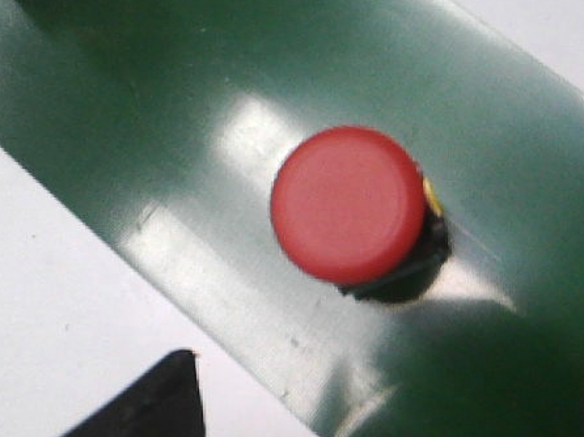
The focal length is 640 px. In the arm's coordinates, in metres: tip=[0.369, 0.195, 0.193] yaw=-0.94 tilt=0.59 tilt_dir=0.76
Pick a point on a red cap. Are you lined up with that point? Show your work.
Red cap: at (348, 204)
Where the gripper would land: (428, 379)
Error right in the image: about -0.012 m
Error up in the image: about 0.038 m
Image right, in the arm's axes = (cos(yaw), sin(yaw)) = (cos(-0.94), sin(-0.94)) = (0.590, -0.808)
Image up, in the arm's axes = (-sin(yaw), cos(yaw)) = (0.808, 0.590)
Move = error right * image right + error up * image up = -0.012 * (0.590, -0.808) + 0.038 * (0.808, 0.590) = (0.024, 0.032) m
Target = tip + move = (0.369, 0.195) + (0.024, 0.032) = (0.393, 0.227) m
Distance to move = sqrt(0.024^2 + 0.032^2) = 0.040 m
Lined up (within 0.02 m)? 0.040 >= 0.02, so no
